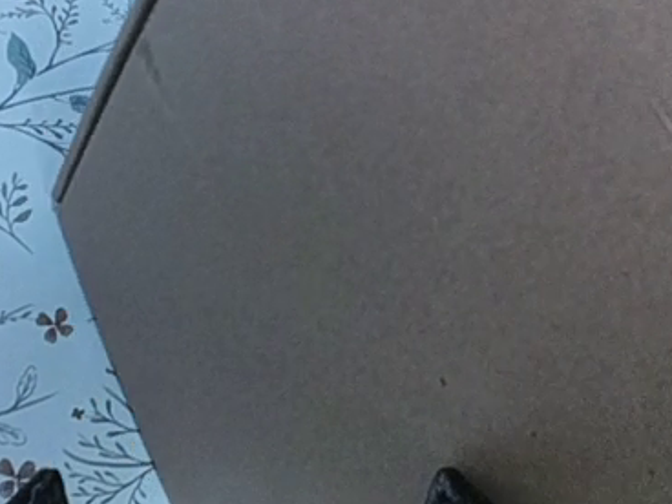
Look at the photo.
- Any idea how far the surface at (519, 262) is from the surface at (24, 55), in inches?
- 9.0 in
- What distance separates the surface at (287, 305) from the camera, in inches?
- 5.0 in
- Figure out the depth difference between the surface at (24, 55) and the closer surface at (519, 262)
(in inches)
- 5.6 in
- Estimate the camera's range to the surface at (373, 110). (in inches)
- 3.9 in
- Of the surface at (358, 386) and the surface at (55, 353), which is a longer way from the camera?
- the surface at (55, 353)
- What is the distance between the camera and the surface at (309, 459), in inches?
- 5.2 in
